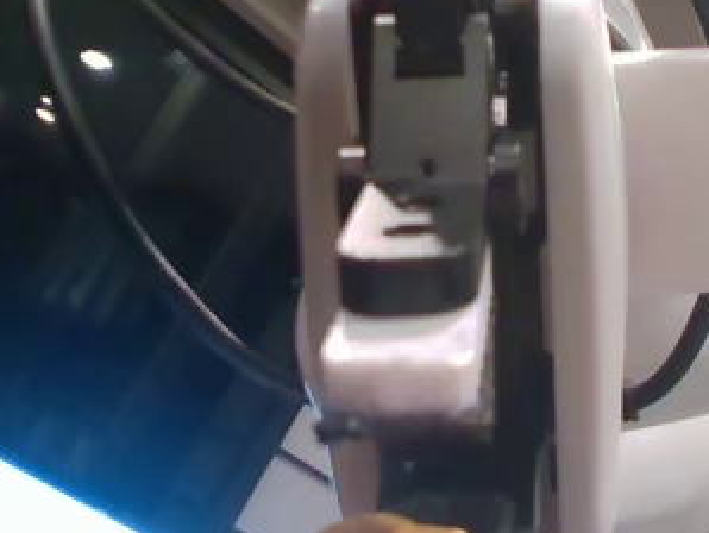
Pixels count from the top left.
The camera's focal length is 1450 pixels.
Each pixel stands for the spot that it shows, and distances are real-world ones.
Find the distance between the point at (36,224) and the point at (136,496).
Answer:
~0.48m
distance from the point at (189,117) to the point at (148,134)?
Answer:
~0.08m
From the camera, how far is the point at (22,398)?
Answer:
~2.41m
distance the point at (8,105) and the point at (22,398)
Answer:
~0.47m
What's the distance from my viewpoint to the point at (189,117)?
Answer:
~2.51m
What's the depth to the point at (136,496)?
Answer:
~2.42m
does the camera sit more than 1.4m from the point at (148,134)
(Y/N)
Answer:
Y
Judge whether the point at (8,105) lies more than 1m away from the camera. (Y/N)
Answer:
Y
